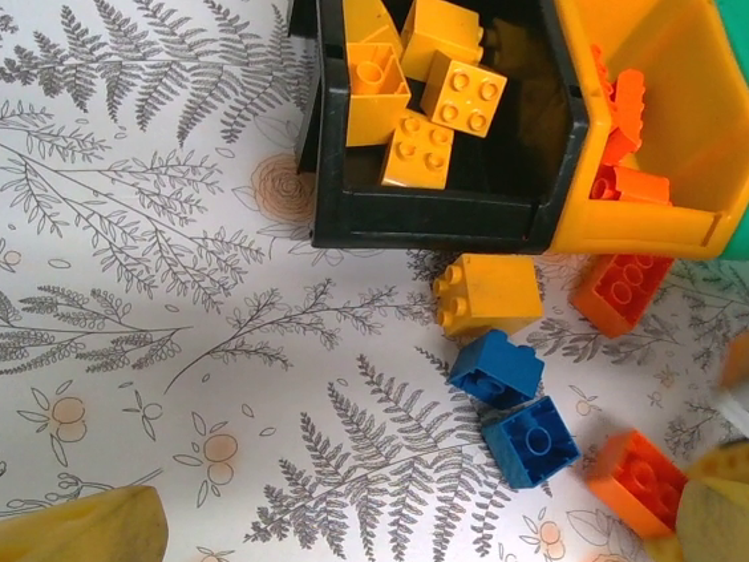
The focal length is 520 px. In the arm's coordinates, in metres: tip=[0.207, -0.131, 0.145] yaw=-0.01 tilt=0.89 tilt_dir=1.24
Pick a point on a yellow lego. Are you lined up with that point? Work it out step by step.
Yellow lego: pixel (484, 292)
Going straight down, the gripper lands at: (303, 516)
Error right in the picture ≈ 0.071 m
Error up in the picture ≈ 0.096 m
Picture right, in the arm's axes = (cos(yaw), sin(yaw)) = (cos(-0.01), sin(-0.01)) = (1.000, -0.010)
Picture up, in the arm's axes = (-sin(yaw), cos(yaw)) = (0.010, 1.000)
Move = error right · picture right + error up · picture up = 0.071 · (1.000, -0.010) + 0.096 · (0.010, 1.000) = (0.072, 0.095) m
Goal = tip + move = (0.207, -0.131) + (0.072, 0.095) = (0.279, -0.036) m
Distance to move = √(0.072² + 0.095²) = 0.119 m
Lined up (within 0.02 m)? 0.119 ≥ 0.02, so no
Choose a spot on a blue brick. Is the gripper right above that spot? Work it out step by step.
Blue brick: pixel (531, 445)
Going straight down, the gripper lands at: (303, 516)
Error right in the picture ≈ 0.100 m
Error up in the picture ≈ 0.029 m
Picture right, in the arm's axes = (cos(yaw), sin(yaw)) = (cos(-0.01), sin(-0.01)) = (1.000, -0.010)
Picture up, in the arm's axes = (-sin(yaw), cos(yaw)) = (0.010, 1.000)
Move = error right · picture right + error up · picture up = 0.100 · (1.000, -0.010) + 0.029 · (0.010, 1.000) = (0.100, 0.028) m
Goal = tip + move = (0.207, -0.131) + (0.100, 0.028) = (0.307, -0.103) m
Distance to move = √(0.100² + 0.028²) = 0.104 m
Lined up (within 0.02 m)? 0.104 ≥ 0.02, so no
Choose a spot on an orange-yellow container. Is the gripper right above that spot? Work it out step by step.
Orange-yellow container: pixel (705, 137)
Going straight down, the gripper lands at: (303, 516)
Error right in the picture ≈ 0.214 m
Error up in the picture ≈ 0.206 m
Picture right, in the arm's axes = (cos(yaw), sin(yaw)) = (cos(-0.01), sin(-0.01)) = (1.000, -0.010)
Picture up, in the arm's axes = (-sin(yaw), cos(yaw)) = (0.010, 1.000)
Move = error right · picture right + error up · picture up = 0.214 · (1.000, -0.010) + 0.206 · (0.010, 1.000) = (0.216, 0.204) m
Goal = tip + move = (0.207, -0.131) + (0.216, 0.204) = (0.423, 0.073) m
Distance to move = √(0.216² + 0.204²) = 0.297 m
Lined up (within 0.02 m)? 0.297 ≥ 0.02, so no
